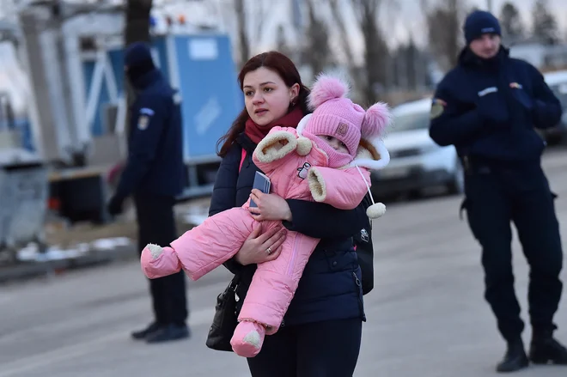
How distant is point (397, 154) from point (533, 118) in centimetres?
1953

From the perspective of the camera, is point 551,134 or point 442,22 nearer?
point 551,134

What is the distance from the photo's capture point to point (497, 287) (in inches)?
388

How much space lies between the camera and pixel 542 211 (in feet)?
31.7

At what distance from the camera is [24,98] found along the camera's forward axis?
30.9 meters

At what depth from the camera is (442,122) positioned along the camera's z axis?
995 centimetres

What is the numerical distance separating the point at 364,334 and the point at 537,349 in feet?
8.13

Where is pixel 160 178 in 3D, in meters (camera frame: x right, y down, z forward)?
(-0.90, -0.08, 12.31)

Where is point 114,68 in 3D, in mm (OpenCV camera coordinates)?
(-3179, -2265, 31787)

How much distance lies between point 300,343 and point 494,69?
13.6 ft

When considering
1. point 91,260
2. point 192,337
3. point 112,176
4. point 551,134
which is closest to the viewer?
point 192,337

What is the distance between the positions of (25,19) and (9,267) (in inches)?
344

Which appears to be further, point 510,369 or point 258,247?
point 510,369

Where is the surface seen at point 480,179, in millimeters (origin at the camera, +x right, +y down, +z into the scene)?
(1151, -55, 9853)

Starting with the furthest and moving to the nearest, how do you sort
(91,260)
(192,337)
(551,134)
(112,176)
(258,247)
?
1. (551,134)
2. (112,176)
3. (91,260)
4. (192,337)
5. (258,247)

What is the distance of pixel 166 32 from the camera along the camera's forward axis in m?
30.0

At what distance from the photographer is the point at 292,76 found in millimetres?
6312

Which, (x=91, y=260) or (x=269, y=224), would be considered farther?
(x=91, y=260)

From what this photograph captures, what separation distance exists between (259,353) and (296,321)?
24 cm

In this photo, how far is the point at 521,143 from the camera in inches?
382

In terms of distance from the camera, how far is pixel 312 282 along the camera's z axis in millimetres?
6014

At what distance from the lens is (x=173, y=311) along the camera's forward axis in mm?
12645

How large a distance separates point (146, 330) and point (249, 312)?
290 inches
